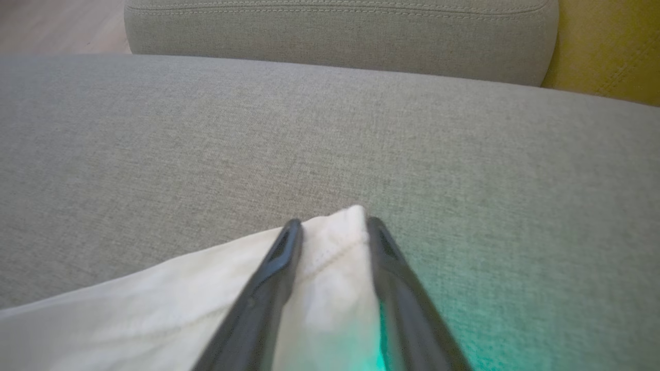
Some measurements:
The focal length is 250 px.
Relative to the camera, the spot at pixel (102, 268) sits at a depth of 10.1 cm.
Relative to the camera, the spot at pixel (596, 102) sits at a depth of 12.5 cm.
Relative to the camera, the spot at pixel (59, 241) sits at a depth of 10.9 cm.
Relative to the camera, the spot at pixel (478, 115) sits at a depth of 12.4 cm.
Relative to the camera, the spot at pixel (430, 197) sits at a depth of 10.2 cm.
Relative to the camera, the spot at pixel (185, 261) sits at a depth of 9.8 cm.
